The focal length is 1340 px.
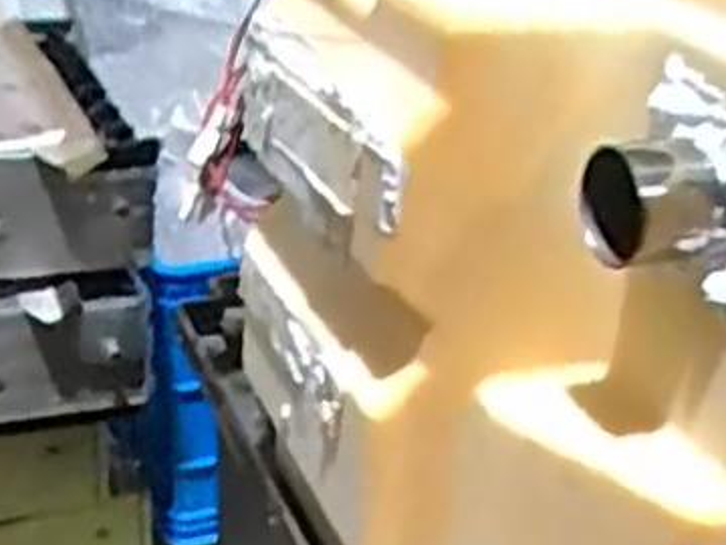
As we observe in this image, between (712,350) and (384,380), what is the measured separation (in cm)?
9.5

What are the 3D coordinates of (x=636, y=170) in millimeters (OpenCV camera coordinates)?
(66, -25, 332)

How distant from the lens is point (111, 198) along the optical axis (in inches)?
34.19

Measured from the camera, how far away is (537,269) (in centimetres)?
35.9

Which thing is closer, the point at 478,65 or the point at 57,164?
the point at 478,65

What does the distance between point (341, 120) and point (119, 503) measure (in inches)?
28.58

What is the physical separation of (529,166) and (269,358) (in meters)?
0.176

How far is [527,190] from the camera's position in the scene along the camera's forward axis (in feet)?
1.122

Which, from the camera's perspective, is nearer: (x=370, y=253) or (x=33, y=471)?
(x=370, y=253)

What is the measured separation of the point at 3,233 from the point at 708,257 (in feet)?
2.018

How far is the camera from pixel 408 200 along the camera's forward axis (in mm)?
360

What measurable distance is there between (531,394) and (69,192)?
1.768ft

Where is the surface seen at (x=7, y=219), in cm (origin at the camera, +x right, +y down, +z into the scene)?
(-23.1, -3.5, 86.1)

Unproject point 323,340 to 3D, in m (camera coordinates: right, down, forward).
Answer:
(-0.013, 0.021, 0.426)

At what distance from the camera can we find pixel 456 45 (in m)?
0.343

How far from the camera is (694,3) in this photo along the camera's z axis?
1.205 ft

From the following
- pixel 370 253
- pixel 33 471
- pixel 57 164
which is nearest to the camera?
pixel 370 253

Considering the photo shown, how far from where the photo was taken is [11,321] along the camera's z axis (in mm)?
878

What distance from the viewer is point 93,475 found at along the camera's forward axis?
1018 millimetres

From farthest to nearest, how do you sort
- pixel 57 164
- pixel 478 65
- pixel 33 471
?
pixel 33 471, pixel 57 164, pixel 478 65

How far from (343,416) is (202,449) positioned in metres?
0.701

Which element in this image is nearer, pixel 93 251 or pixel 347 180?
pixel 347 180

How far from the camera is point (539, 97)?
33.2 centimetres
